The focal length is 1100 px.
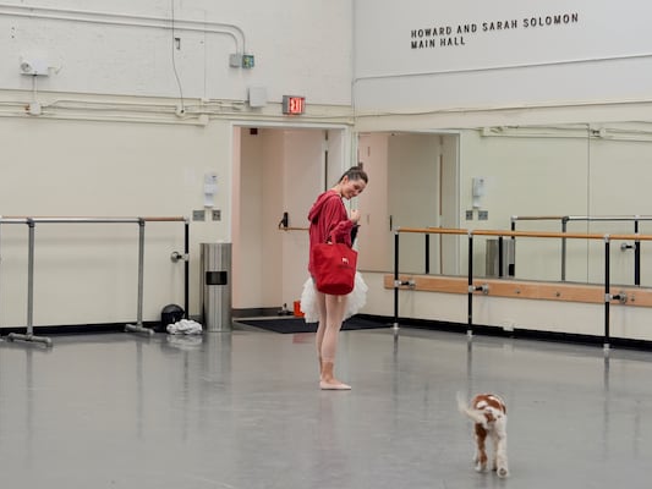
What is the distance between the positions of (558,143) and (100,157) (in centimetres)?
468

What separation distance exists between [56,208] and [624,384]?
5950 millimetres

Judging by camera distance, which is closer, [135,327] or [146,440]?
[146,440]

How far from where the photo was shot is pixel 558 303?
428 inches

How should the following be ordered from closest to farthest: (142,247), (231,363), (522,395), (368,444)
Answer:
(368,444) → (522,395) → (231,363) → (142,247)

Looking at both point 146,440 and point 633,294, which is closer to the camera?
point 146,440

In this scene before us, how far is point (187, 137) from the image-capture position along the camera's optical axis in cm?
1199

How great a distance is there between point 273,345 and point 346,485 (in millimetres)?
5424

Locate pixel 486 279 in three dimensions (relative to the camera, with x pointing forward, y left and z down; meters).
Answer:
(11.51, -1.67, 0.36)

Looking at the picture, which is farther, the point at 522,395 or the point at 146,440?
the point at 522,395

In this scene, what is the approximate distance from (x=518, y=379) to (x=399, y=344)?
2.31 meters

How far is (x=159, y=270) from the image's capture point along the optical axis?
11.9m

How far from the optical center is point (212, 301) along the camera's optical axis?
11790 millimetres

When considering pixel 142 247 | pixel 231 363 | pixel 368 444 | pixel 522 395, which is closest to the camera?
pixel 368 444

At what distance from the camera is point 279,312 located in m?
13.4

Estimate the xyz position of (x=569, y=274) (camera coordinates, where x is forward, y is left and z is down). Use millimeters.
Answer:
(10897, -2403, 296)

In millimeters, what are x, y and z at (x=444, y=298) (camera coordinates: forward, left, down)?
(11827, -1271, 583)

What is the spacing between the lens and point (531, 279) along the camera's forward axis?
11225 millimetres

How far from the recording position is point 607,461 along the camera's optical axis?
5.80 m

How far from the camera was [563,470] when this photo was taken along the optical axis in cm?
560

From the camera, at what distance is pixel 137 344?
10.6 meters

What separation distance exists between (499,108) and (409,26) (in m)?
1.60

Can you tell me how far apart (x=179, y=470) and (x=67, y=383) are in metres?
2.95
